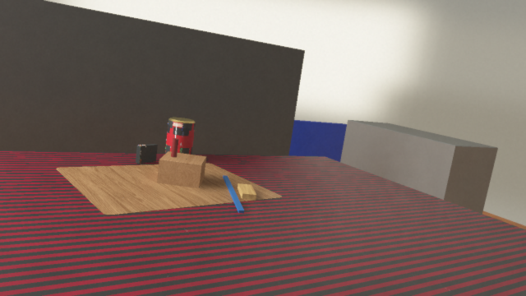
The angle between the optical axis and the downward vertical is 80 degrees.
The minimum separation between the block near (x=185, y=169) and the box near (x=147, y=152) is 96 millimetres.
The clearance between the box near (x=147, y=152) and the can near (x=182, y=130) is 56 millimetres.
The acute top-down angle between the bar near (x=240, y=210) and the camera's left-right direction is 78 degrees.
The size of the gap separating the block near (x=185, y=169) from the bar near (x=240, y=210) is 49 millimetres.
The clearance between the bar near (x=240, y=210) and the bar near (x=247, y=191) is 11 millimetres.
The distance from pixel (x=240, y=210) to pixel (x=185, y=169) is 184 millimetres.
